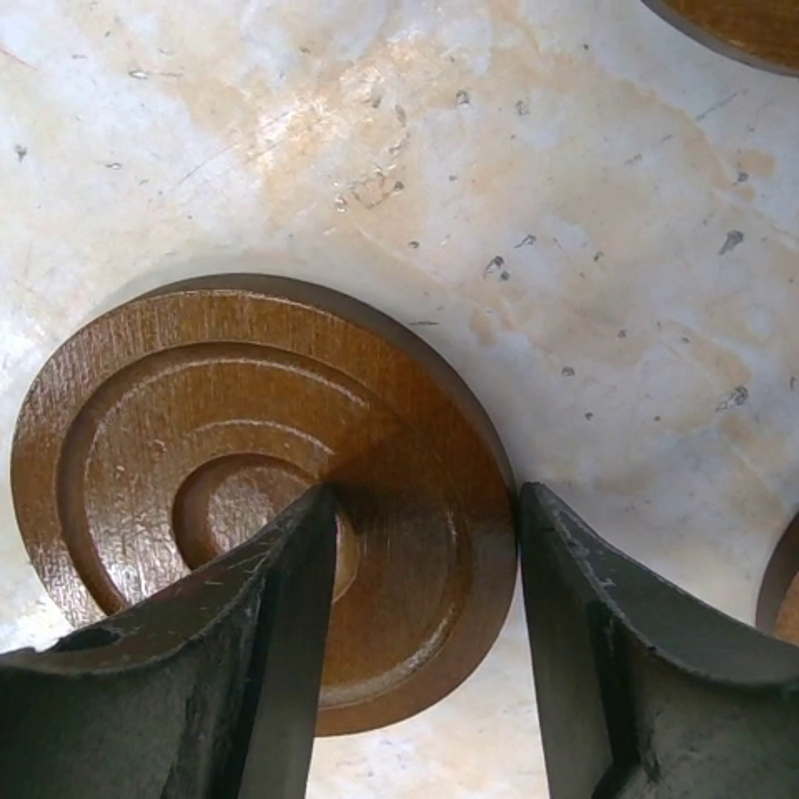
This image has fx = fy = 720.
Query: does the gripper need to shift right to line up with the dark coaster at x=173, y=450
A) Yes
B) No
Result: B)
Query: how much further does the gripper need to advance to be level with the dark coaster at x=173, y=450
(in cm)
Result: 0.9 centimetres
